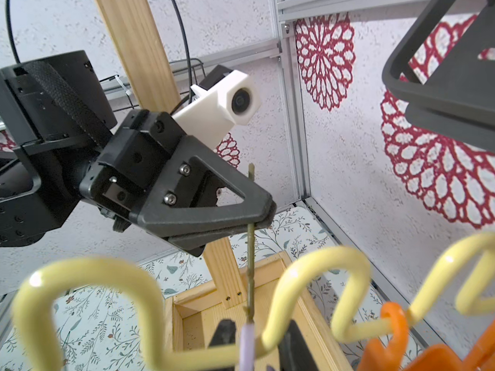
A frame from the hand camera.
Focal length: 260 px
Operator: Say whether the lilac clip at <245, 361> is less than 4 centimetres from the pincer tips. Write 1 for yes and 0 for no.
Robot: 1
